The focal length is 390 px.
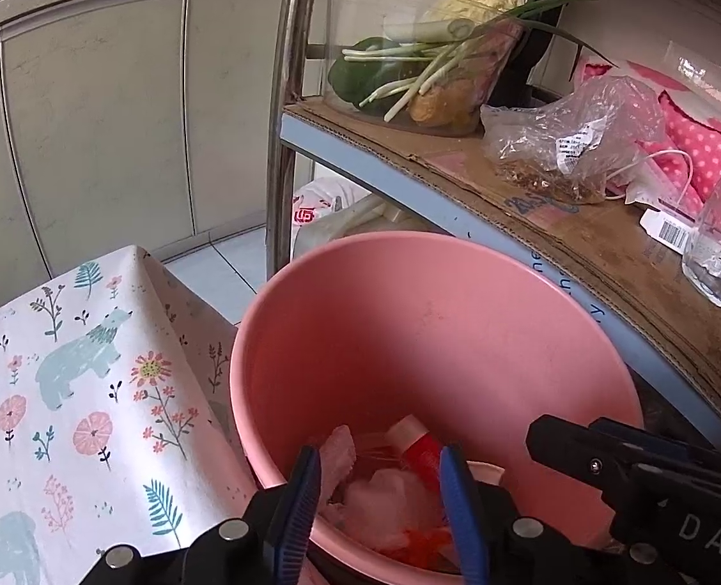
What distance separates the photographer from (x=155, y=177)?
0.806m

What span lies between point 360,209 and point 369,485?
13.65 inches

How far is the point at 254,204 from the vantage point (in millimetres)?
1053

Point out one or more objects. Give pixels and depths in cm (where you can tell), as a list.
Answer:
- pink bin [431,319]: 30.5 cm
- floral bear cloth [34,402]
- metal post [290,83]: 42.6 cm
- crumpled clear plastic bag [387,499]
- cardboard-lined shelf [610,243]: 25.5 cm

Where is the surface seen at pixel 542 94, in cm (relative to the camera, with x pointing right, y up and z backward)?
(28.0, 33.1, -52.8)

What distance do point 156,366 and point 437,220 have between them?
247 millimetres

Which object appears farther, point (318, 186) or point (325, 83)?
point (318, 186)

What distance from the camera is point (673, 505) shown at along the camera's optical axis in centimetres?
5.7

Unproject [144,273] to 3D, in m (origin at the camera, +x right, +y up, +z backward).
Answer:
(-0.130, 0.016, -0.213)

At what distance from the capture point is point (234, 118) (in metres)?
0.856

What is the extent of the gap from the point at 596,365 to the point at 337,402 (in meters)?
0.197

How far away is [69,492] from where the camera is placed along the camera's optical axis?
118 millimetres

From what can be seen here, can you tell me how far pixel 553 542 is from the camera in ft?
0.200

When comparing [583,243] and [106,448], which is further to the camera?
[583,243]

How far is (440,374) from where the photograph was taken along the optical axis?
331 millimetres

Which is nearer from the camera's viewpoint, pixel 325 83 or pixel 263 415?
pixel 263 415

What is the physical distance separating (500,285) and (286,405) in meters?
0.168

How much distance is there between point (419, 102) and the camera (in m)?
0.357
